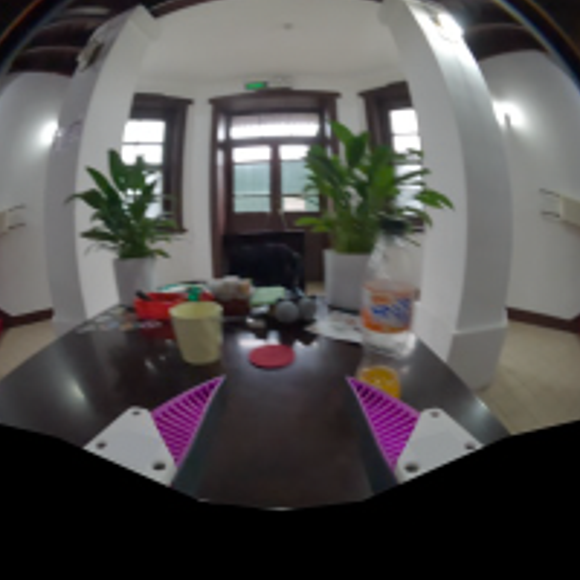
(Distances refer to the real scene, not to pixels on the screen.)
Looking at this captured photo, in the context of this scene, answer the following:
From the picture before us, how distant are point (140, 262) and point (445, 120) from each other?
50.31 inches

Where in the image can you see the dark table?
(276, 436)

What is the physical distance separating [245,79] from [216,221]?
212.2 cm

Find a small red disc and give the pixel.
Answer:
[271, 358]

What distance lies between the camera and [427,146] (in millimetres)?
915

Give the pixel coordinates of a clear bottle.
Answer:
(387, 317)

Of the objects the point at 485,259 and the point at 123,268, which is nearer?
the point at 123,268

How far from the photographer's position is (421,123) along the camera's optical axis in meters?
0.90

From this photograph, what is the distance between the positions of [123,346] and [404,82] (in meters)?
3.71

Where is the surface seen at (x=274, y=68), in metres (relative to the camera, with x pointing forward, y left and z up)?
(2.267, 0.178, 2.812)

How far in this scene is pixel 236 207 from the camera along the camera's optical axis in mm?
3476

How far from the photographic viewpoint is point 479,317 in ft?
2.96

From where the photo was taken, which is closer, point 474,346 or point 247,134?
point 474,346

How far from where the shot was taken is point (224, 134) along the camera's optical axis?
3013 mm

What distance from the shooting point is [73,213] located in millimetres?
902

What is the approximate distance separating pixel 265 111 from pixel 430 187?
10.179ft

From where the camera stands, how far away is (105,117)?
3.029 feet

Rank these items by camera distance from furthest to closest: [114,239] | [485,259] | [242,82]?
[242,82]
[485,259]
[114,239]

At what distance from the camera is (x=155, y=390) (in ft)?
1.01

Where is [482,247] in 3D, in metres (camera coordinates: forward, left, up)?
(0.816, -0.809, 0.165)

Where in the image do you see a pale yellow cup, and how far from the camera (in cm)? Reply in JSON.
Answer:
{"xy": [198, 332], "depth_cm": 36.7}
